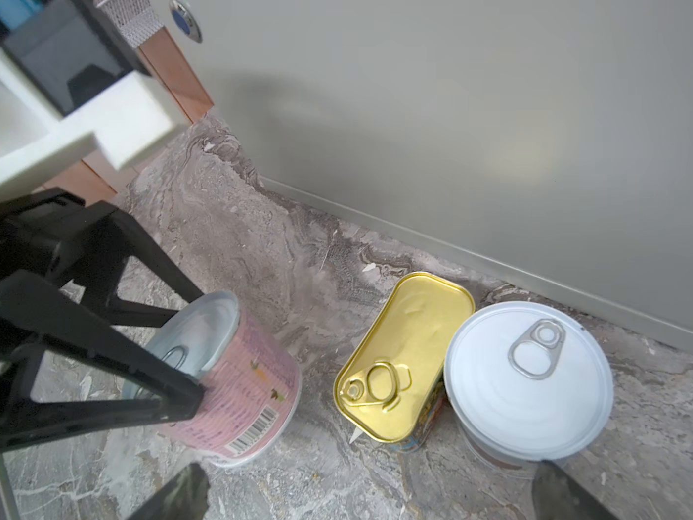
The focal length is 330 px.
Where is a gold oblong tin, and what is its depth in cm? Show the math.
Position in the image: (384, 384)
Edge pixels: (361, 429), (440, 277)
Size in pixels = sqrt((440 - 361)^2 + (429 - 277)^2) = 171 px
True size: about 10.1 cm
Distance from the camera = focal length * true size / size in pixels = 330 * 10.1 / 171 = 19.5 cm
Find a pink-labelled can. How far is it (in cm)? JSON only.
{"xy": [213, 341], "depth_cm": 16.8}
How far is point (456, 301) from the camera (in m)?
0.209
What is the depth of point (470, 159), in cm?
19.0
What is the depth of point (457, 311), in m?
0.205
